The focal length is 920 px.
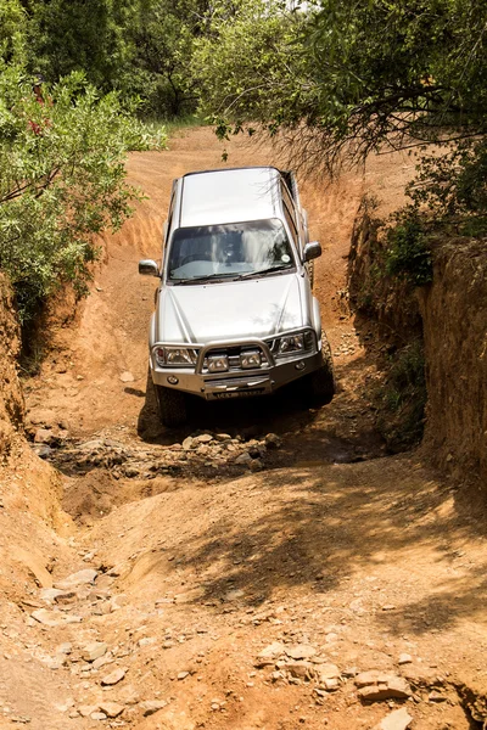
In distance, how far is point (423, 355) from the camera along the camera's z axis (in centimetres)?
1020

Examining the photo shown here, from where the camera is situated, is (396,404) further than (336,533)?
Yes

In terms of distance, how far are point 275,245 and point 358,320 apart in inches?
136

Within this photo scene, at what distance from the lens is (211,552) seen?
688 centimetres

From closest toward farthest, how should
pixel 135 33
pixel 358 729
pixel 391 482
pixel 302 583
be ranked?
pixel 358 729 < pixel 302 583 < pixel 391 482 < pixel 135 33

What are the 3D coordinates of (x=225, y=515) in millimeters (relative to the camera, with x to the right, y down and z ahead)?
(-146, 1247, 7586)

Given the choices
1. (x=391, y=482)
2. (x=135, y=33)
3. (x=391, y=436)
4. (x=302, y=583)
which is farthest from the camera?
(x=135, y=33)

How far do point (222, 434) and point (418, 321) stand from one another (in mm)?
2948

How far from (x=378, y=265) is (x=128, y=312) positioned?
4.93m

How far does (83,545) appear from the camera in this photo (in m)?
8.09

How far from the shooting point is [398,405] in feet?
34.1

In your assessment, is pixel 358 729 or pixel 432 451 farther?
pixel 432 451

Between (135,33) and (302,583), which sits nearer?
(302,583)

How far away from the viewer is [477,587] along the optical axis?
17.0 feet

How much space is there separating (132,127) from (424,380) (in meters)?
6.11

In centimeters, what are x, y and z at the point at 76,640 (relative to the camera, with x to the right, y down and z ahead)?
(-110, 181, 599)

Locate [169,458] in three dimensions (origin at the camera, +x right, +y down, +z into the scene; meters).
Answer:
(-0.83, 1.05, 10.34)

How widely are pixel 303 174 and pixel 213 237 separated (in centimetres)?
428

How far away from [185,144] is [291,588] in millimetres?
20123

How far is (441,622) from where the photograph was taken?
480 cm

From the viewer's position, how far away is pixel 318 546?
21.0 ft

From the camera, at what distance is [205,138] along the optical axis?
25.0 m

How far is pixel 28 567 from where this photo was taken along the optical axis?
687 cm
